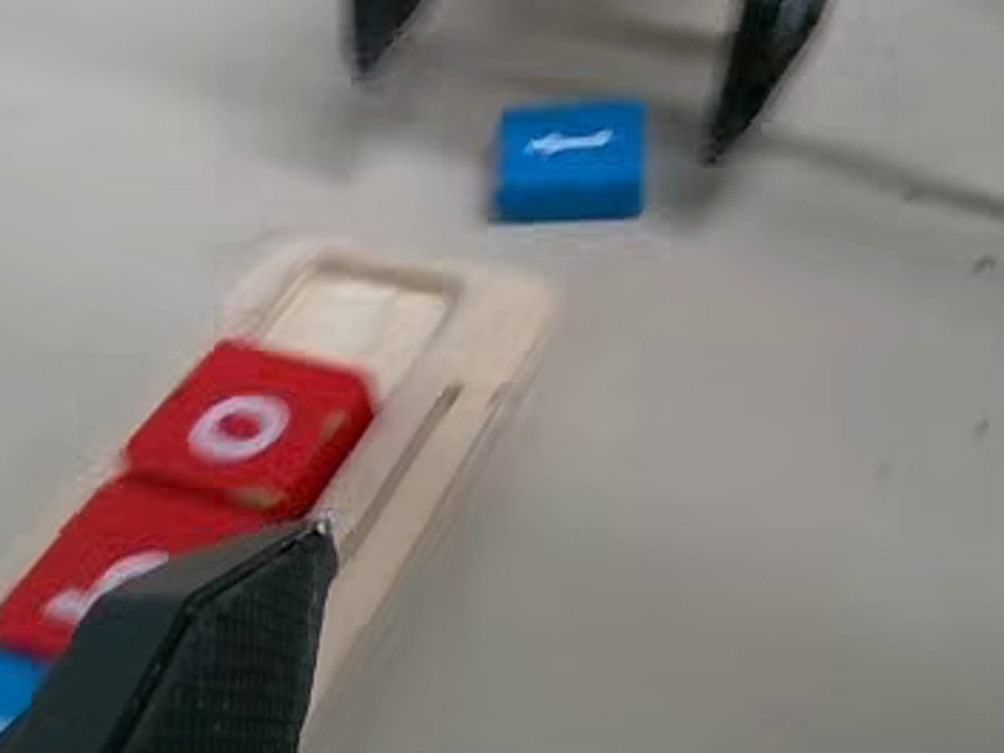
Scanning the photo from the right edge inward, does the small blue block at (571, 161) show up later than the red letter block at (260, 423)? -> no
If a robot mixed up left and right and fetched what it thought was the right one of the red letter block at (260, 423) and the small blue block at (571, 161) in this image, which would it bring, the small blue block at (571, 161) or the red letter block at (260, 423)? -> the red letter block
